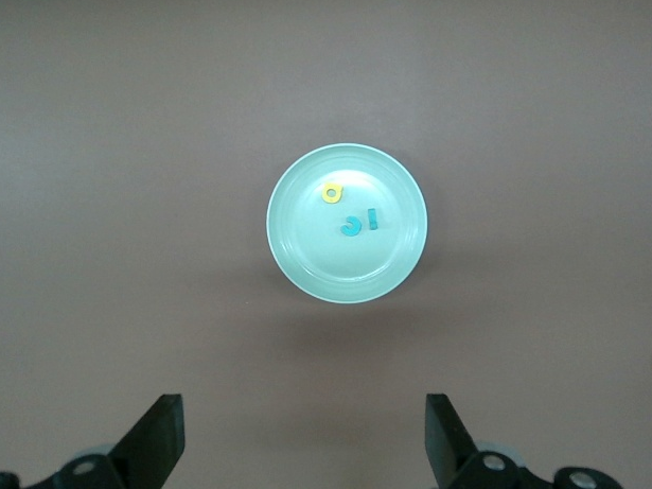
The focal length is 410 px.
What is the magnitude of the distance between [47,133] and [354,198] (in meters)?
0.409

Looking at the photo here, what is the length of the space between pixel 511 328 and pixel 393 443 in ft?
0.743

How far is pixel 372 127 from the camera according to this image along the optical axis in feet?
1.671

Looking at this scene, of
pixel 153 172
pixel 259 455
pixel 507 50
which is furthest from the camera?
pixel 259 455

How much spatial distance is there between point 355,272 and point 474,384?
22.3 cm

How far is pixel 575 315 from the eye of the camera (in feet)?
1.723

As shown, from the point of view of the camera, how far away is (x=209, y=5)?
502 mm

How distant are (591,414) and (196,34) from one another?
712mm

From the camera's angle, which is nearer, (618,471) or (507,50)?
(507,50)

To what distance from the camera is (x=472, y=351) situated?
0.540 m

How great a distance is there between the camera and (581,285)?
520 millimetres

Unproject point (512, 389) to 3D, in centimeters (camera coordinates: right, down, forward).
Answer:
(25.1, 19.6, 54.4)

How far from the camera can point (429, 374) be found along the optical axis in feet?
1.798

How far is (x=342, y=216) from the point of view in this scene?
0.522 meters

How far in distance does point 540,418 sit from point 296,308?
1.192ft

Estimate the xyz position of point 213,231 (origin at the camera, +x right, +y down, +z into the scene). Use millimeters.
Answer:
(-147, -17, 541)

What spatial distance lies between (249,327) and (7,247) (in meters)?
0.349

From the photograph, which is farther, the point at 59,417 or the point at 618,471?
the point at 59,417

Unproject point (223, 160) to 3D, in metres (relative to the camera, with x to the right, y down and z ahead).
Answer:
(-0.131, -0.107, 0.527)

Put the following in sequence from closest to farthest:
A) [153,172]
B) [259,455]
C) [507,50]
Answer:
[507,50], [153,172], [259,455]

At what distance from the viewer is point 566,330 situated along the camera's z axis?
0.528 meters

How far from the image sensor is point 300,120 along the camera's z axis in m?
0.514
